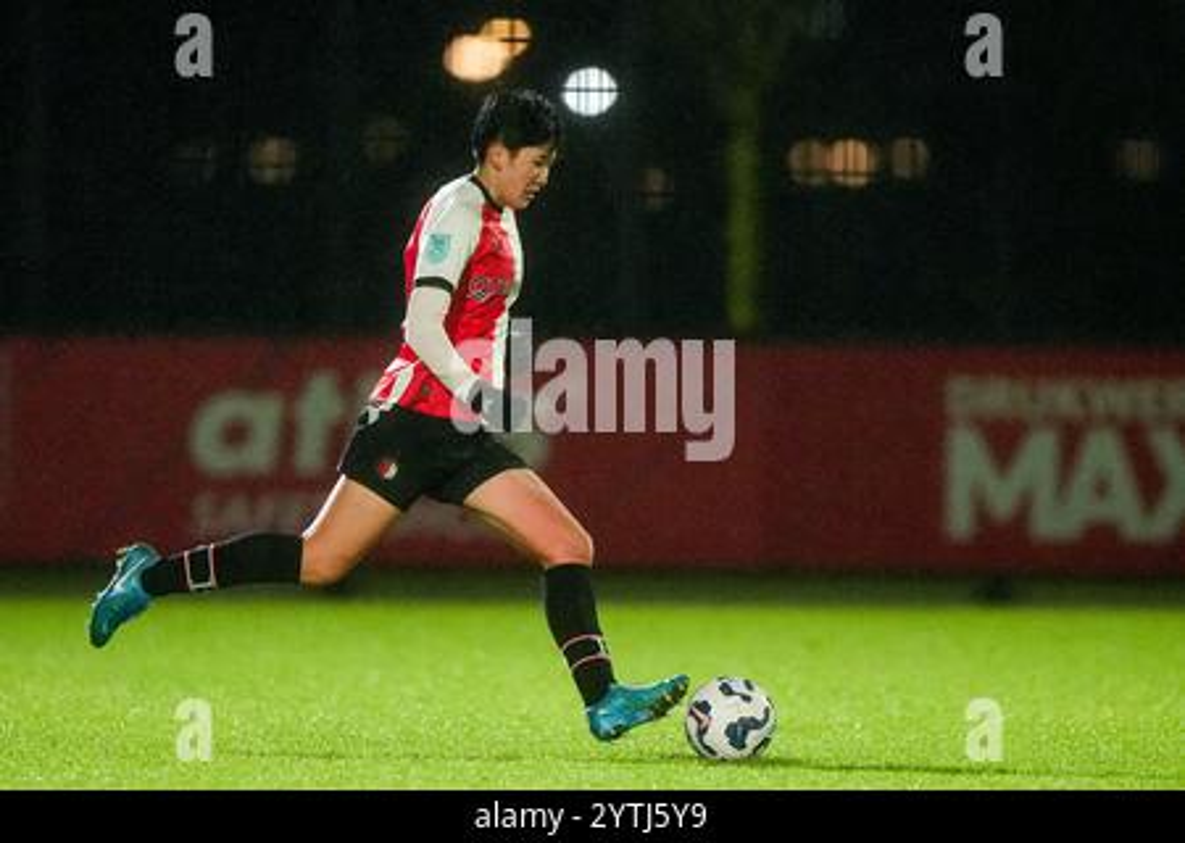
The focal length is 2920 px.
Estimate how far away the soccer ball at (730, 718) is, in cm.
907.8
